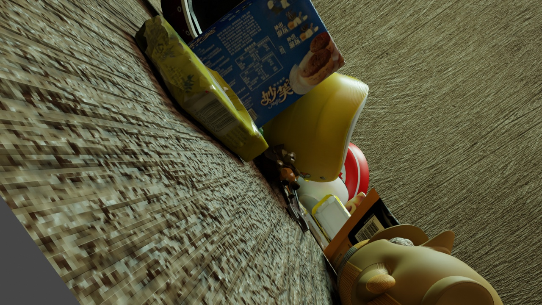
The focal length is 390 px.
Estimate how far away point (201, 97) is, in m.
0.426
